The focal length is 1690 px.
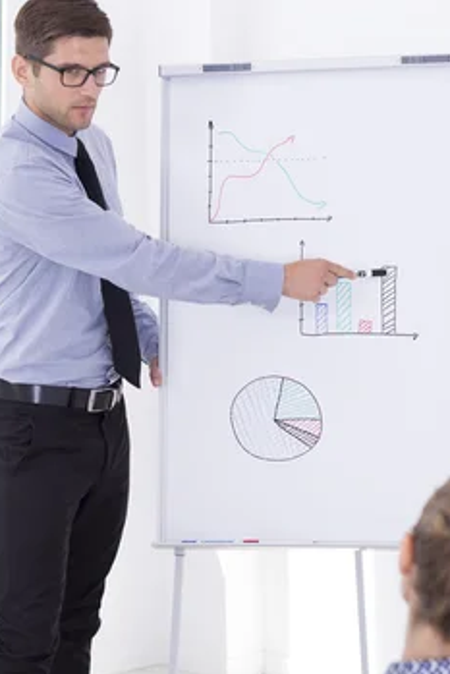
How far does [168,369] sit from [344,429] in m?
0.38

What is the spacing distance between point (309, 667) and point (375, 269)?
1.74 metres

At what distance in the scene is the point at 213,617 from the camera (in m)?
4.84

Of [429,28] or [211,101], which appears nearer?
[211,101]

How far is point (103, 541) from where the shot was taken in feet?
11.5

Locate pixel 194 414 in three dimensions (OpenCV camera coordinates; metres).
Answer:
(-0.06, 0.16, 3.43)

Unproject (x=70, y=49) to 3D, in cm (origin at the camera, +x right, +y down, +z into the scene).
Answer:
(-30, -55, 324)

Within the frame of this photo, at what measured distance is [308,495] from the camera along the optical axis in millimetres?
3387

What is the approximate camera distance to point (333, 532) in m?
3.39

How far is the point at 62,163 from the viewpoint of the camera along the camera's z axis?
331 centimetres

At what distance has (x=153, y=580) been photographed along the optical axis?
16.6 feet

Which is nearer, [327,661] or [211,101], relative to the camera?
[211,101]

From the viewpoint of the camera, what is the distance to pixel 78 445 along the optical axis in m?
3.34

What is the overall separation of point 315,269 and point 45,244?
1.71 feet

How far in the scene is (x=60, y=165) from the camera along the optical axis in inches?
130

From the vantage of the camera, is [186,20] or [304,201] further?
[186,20]

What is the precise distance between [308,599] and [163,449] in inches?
55.5

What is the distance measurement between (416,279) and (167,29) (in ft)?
5.85

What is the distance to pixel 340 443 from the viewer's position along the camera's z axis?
11.1ft

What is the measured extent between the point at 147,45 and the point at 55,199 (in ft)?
5.93

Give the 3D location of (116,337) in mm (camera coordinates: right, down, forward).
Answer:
(-215, 0, 3360)
